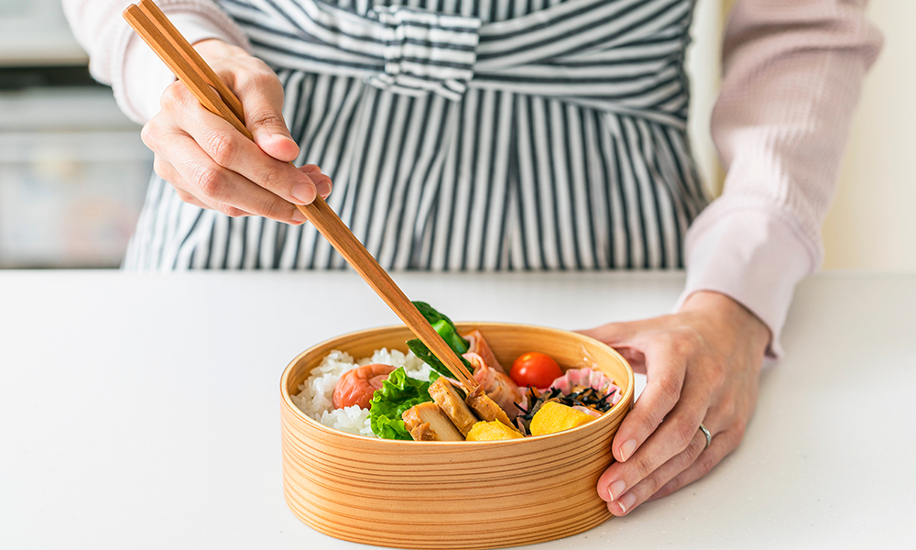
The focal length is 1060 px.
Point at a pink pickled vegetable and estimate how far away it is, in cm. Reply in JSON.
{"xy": [360, 385], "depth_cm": 50.2}
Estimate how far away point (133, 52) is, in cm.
66.1
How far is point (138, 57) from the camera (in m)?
0.66
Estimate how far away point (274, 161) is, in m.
0.45
